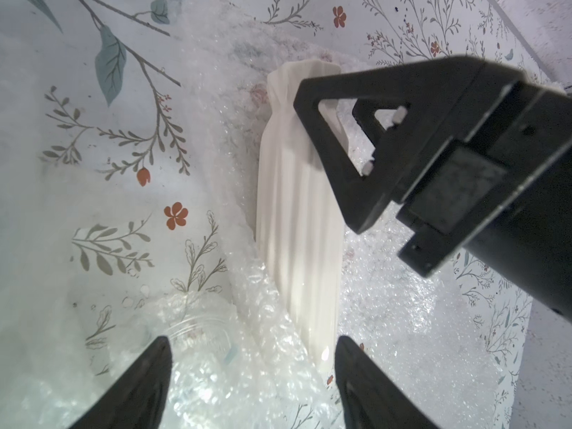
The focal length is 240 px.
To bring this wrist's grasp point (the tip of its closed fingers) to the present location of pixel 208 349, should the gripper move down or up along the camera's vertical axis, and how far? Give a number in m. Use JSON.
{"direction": "down", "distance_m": 0.043}

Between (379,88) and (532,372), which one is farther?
(532,372)

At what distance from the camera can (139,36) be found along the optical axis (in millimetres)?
130

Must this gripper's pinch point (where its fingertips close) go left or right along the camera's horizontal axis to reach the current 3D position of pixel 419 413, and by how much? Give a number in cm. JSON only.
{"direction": "right", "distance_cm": 4.5}

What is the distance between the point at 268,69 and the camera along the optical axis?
0.177 metres

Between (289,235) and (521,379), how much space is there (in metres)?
0.719

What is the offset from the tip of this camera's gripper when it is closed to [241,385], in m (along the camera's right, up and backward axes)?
(-0.024, -0.079, -0.095)

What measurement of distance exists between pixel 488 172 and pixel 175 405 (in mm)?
214

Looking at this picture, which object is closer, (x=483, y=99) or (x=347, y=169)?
(x=483, y=99)

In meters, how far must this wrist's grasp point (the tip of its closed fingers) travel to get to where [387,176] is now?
0.081

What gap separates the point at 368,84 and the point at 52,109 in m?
0.157

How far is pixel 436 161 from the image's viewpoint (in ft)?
0.302

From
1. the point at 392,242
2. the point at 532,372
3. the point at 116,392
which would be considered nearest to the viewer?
the point at 116,392

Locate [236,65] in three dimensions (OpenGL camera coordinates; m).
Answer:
(-0.036, 0.098, -0.163)

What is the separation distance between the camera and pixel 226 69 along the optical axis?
6.29 inches

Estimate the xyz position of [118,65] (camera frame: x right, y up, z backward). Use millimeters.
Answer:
(-96, 80, -126)

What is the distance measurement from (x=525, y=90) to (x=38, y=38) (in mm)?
204

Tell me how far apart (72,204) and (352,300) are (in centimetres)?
23.9

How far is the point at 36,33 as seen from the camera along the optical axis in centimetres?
10.5

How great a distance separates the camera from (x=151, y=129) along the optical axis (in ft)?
0.452

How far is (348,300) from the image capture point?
24.5cm

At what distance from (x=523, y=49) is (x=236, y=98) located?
45.1 cm

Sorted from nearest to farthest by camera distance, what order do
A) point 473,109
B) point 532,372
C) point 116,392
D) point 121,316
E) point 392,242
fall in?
point 116,392, point 473,109, point 121,316, point 392,242, point 532,372

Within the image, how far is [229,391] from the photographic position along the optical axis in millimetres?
184

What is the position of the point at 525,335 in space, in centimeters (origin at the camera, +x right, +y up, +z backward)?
(43.9, -20.9, -51.0)

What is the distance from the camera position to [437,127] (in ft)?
0.285

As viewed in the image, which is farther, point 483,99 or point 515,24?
point 515,24
